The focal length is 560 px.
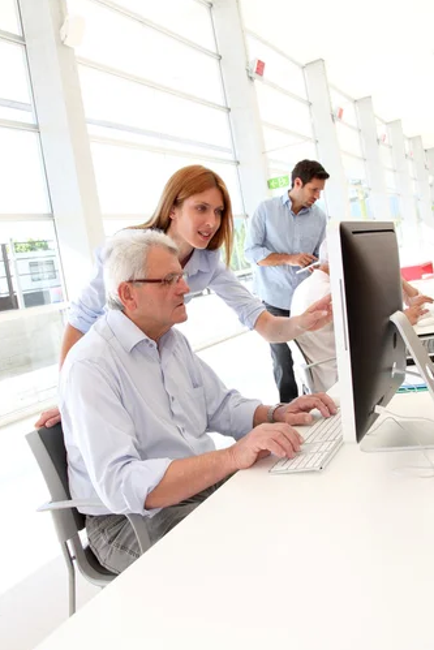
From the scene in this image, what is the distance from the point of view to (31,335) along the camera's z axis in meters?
5.14

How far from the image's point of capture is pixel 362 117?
1259 cm

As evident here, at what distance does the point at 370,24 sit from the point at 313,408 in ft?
28.5

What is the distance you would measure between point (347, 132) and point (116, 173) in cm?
799

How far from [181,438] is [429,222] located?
62.7 ft

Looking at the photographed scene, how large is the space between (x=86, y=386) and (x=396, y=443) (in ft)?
2.30

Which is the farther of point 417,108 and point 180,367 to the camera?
point 417,108

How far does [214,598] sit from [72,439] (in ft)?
2.28

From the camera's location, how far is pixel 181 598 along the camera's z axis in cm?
79

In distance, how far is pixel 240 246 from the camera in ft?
26.3

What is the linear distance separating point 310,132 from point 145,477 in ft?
32.5

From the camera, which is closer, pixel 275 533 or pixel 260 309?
pixel 275 533

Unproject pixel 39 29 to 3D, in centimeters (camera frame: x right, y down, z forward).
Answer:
(-150, -251, 461)

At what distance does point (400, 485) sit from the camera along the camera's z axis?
1.03 metres

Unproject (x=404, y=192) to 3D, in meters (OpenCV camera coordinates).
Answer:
(5.32, -3.77, 15.64)

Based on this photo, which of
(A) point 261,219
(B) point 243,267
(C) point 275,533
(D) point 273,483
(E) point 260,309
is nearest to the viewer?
(C) point 275,533

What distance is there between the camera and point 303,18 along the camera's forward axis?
25.6 ft

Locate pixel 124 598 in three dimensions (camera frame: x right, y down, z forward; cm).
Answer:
(-13, 39, 81)

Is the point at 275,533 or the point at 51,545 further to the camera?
the point at 51,545

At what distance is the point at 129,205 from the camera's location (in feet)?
19.2

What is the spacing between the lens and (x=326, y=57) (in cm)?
960

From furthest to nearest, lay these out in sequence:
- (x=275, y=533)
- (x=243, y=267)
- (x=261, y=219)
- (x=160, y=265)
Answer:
(x=243, y=267) → (x=261, y=219) → (x=160, y=265) → (x=275, y=533)

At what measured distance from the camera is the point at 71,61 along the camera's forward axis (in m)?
4.70
